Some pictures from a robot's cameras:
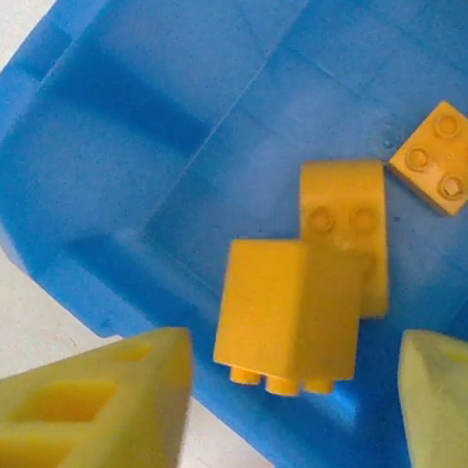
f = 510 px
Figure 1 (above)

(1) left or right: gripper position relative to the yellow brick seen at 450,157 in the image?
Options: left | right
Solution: left
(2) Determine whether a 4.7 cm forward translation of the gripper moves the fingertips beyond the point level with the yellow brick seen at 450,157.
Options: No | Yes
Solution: No
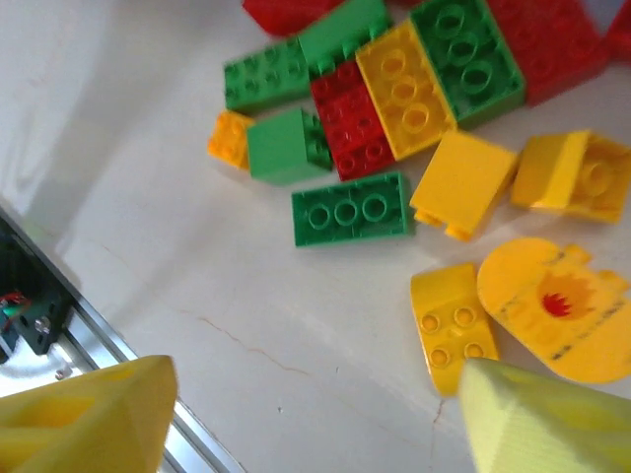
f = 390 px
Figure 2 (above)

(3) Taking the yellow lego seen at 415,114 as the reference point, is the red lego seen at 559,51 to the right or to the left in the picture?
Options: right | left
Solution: right
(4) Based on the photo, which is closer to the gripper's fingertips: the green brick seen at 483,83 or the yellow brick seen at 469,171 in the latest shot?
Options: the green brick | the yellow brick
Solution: the yellow brick
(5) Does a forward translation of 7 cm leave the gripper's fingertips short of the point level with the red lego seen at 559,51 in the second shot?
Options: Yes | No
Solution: Yes
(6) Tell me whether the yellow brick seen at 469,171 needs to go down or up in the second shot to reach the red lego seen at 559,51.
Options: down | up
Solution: up
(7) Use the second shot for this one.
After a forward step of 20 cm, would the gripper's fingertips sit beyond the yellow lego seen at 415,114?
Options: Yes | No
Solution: Yes
